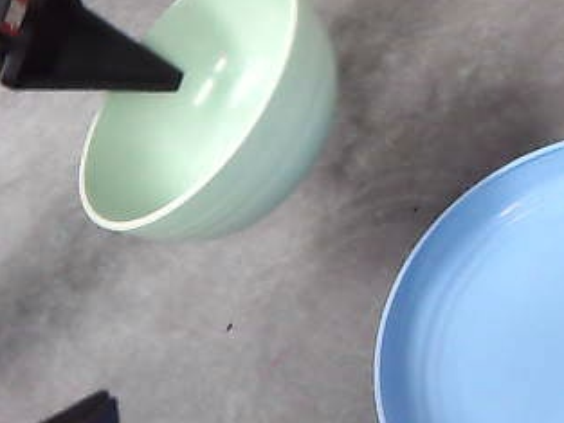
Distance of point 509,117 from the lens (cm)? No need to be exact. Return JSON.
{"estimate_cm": 44}
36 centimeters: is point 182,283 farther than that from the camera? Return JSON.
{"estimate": true}
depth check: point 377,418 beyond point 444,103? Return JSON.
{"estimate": false}
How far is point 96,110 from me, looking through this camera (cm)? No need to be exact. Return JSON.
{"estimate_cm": 67}
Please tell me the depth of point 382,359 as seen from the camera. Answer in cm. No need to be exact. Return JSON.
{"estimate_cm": 36}
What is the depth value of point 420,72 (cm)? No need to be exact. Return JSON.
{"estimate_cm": 50}
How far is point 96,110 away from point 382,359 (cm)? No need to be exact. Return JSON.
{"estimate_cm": 39}
